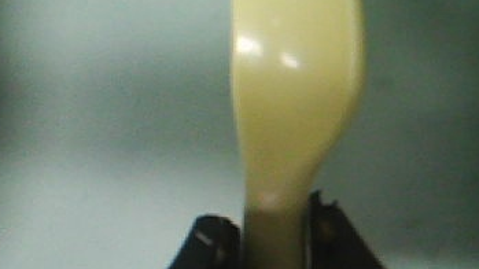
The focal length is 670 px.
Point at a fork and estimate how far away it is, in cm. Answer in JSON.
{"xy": [298, 21], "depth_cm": 11.0}
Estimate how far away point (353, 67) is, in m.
0.108
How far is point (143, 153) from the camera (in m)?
0.156
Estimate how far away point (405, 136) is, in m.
0.150
